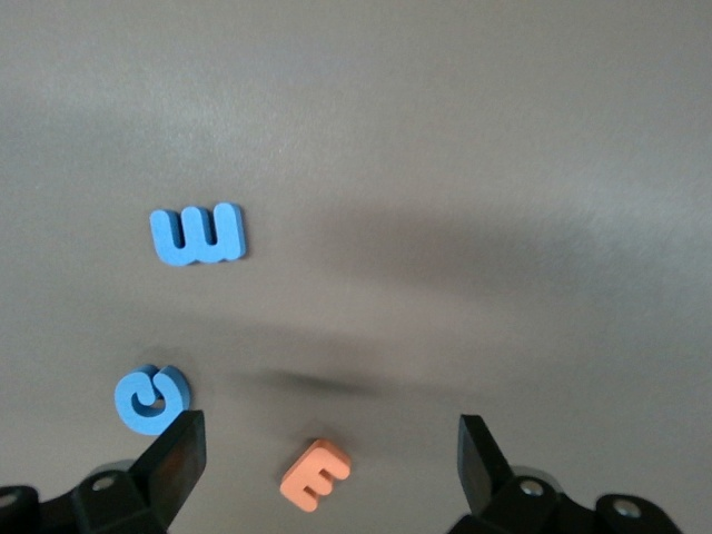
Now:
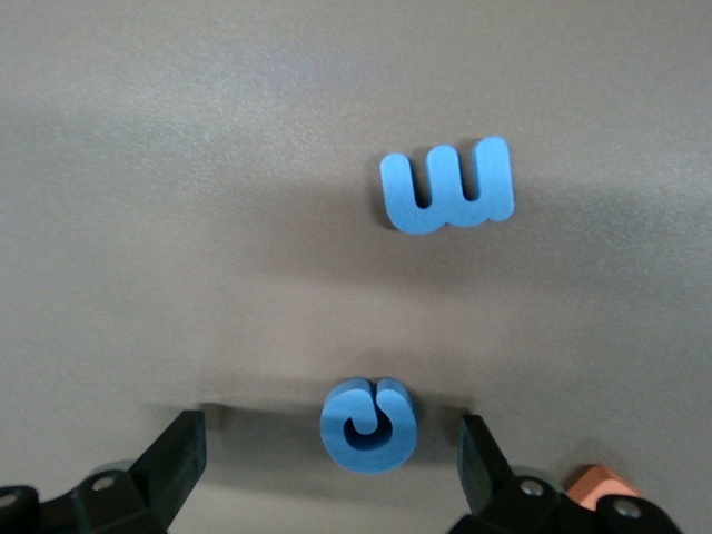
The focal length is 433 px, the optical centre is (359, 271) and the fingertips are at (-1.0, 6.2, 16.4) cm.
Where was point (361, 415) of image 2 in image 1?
[143, 391]
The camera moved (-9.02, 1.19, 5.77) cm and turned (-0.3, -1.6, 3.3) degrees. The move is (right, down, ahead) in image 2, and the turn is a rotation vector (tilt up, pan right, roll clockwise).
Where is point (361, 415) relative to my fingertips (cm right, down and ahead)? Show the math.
In image 1: (143, 391)
Lens distortion: small
With the camera's turn undone = (143, 391) rotated by (0.3, 1.6, -3.3) degrees = (165, 399)
Parallax in x = 165 - 361 = -196 px
Pixels from centre = 165 - 359 = -194 px
Depth = (focal length * move right - pixels from centre * move ahead) / parallax = (433 * (-9.02) - (-194) * 5.77) / (-196) = (-3905.66 - (-1119.38)) / (-196) = -2786.28 / (-196) = 14.2 cm
Right of the camera = (x - centre x) * depth / focal length = (361 - 359) * 14.2 / 433 = 0.1 cm
Down from the camera = (y - centre y) * depth / focal length = (415 - 271) * 14.2 / 433 = 4.7 cm
From the fingertips = (right, down, depth) - fingertips = (0.1, 4.7, 14.2) - (-1.0, 6.2, 16.4) = (1.1, -1.5, -2.2) cm
Would the fingertips close on that exact spot? maybe
